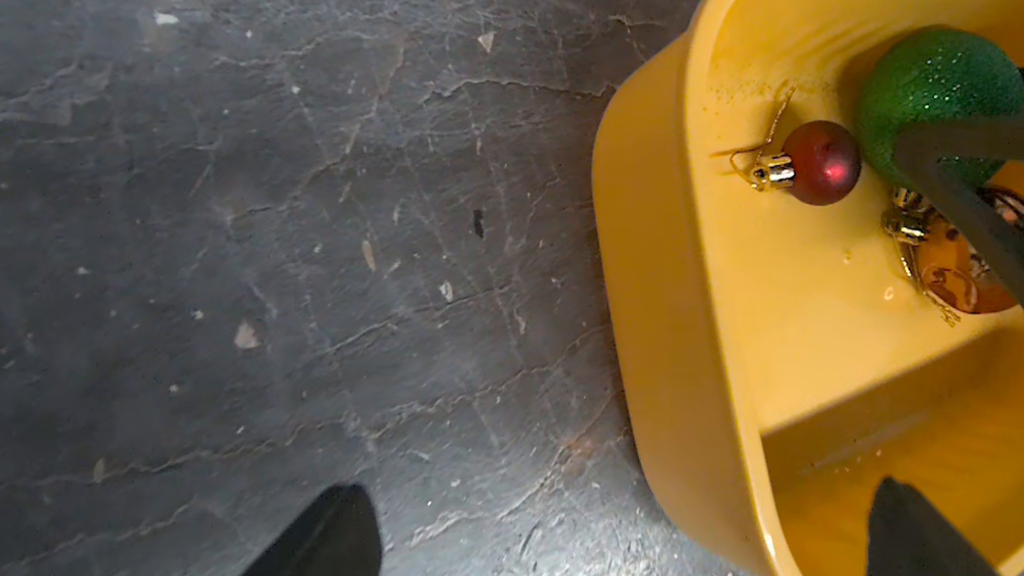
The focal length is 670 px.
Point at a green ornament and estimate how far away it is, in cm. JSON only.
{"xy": [945, 73], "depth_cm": 23.3}
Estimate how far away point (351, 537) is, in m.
0.094
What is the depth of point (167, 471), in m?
0.139
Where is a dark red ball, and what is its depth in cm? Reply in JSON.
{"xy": [825, 153], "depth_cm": 23.3}
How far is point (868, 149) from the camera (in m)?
0.256
